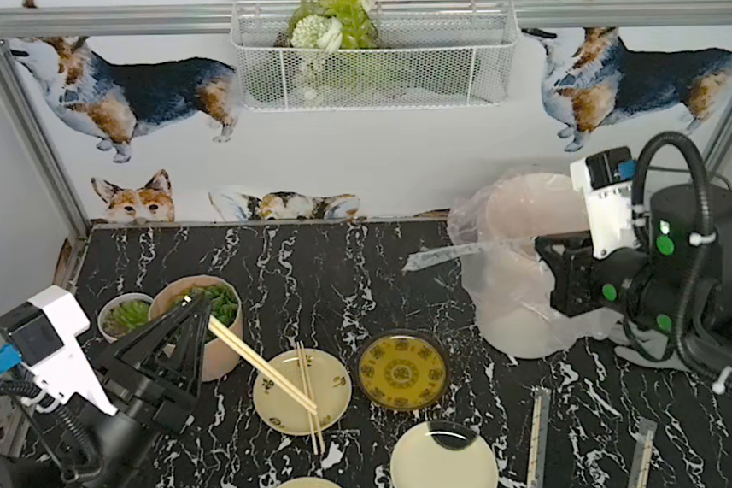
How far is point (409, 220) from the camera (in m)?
1.259
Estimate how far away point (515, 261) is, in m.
0.857
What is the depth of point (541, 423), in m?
0.966
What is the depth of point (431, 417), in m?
0.975
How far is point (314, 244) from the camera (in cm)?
121.4
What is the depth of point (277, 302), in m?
1.119
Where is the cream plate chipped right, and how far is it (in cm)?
(463, 480), 89.7 cm
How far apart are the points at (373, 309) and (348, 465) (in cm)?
28.8
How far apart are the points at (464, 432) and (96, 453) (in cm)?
60.5
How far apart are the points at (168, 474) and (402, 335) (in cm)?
42.2
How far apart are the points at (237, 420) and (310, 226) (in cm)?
42.7
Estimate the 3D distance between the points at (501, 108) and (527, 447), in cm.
50.1
